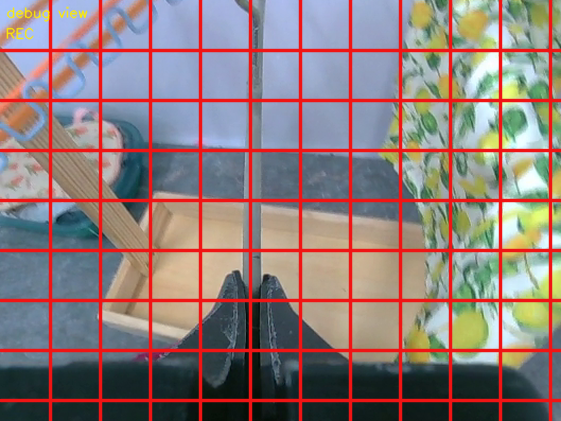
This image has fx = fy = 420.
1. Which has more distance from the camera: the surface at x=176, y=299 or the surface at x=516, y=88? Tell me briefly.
That's the surface at x=176, y=299.
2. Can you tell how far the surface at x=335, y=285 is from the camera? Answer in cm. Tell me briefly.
I'd say 63.0 cm.
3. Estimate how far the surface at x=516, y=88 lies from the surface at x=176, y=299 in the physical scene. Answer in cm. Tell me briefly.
About 54.7 cm.
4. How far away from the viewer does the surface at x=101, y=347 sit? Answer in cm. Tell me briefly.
Somewhere near 63.7 cm.
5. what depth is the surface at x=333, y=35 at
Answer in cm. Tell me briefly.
Approximately 59.0 cm.
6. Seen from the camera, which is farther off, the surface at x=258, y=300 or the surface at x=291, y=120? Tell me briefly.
The surface at x=291, y=120.
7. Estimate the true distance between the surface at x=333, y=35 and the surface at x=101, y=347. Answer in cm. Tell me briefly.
Somewhere around 58.7 cm.
